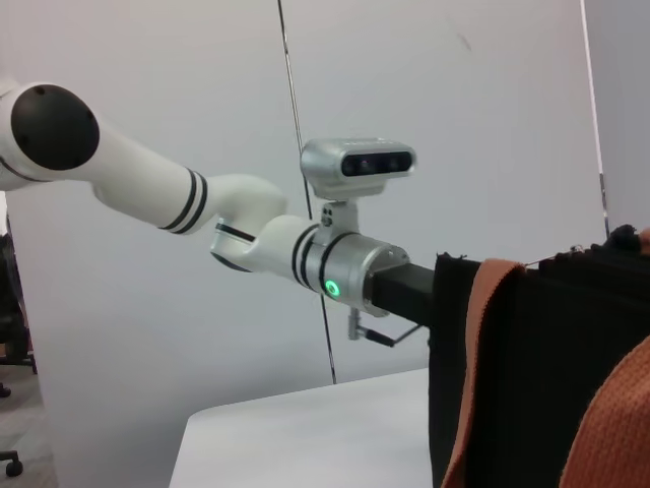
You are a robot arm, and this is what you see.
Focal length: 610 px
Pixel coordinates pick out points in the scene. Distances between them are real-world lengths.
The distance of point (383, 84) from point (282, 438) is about 46.3 cm.
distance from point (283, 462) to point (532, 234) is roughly 47.1 cm
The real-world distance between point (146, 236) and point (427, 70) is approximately 42.7 cm.
